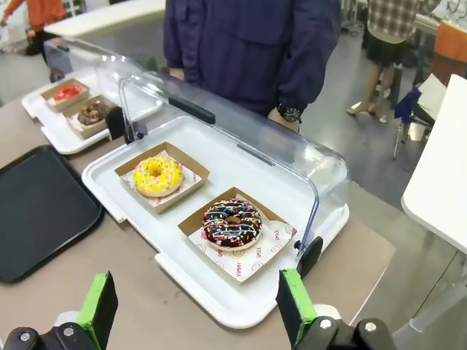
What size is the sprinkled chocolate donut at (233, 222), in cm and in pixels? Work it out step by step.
Physical size ≈ 8.8 cm
Edge pixels: (206, 234), (260, 216)
Size in pixels = sqrt((260 - 206)^2 + (234 - 216)^2) = 57 px
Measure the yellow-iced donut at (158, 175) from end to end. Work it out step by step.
Physical size ≈ 9.4 cm
Edge pixels: (133, 176), (183, 176)
Size in pixels = 183 - 133 = 50 px
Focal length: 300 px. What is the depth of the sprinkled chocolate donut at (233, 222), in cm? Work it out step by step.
Distance from the camera = focal length * physical size / size in pixels = 300 * 8.8 / 57 = 46.3 cm
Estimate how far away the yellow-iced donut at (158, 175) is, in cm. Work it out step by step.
Distance from the camera = focal length * physical size / size in pixels = 300 * 9.4 / 50 = 56.4 cm
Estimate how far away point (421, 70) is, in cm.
218.4
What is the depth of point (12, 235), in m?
0.498
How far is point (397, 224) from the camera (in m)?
1.579
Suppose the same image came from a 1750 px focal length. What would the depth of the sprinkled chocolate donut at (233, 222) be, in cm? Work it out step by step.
Distance from the camera = focal length * physical size / size in pixels = 1750 * 8.8 / 57 = 270.2 cm
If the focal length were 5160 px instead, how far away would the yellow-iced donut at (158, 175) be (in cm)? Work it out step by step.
Distance from the camera = focal length * physical size / size in pixels = 5160 * 9.4 / 50 = 970.1 cm
